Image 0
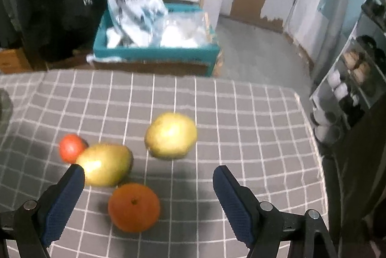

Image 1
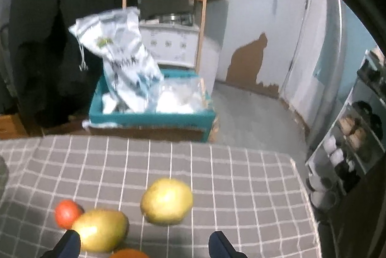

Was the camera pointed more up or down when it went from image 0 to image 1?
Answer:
Up.
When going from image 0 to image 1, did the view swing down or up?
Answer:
Up.
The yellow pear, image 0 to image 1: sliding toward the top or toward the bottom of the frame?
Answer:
Toward the bottom.
